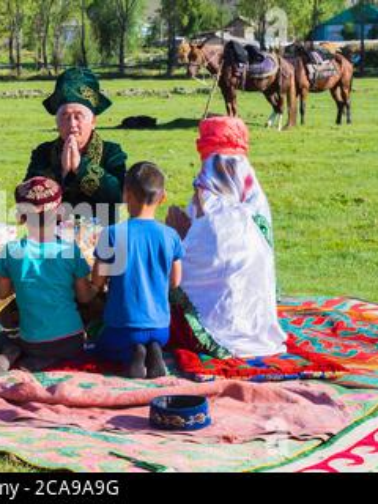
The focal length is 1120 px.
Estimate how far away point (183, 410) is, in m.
5.57
